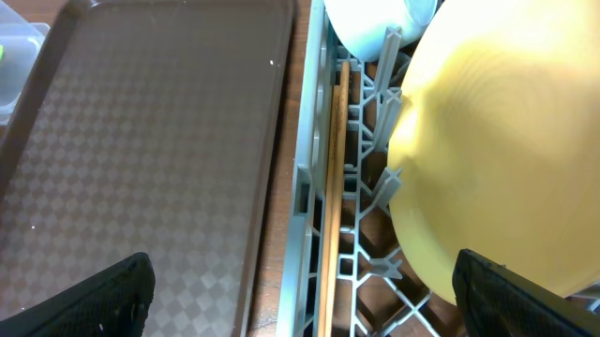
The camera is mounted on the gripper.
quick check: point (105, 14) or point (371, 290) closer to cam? point (371, 290)
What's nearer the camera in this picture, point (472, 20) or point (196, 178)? point (472, 20)
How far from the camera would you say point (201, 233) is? 27.6 centimeters
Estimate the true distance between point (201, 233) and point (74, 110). 21.6 centimeters
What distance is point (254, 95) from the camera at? 31.6 centimeters
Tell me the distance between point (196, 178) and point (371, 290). 18.8 centimeters
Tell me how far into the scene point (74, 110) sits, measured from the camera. 34.1 centimeters
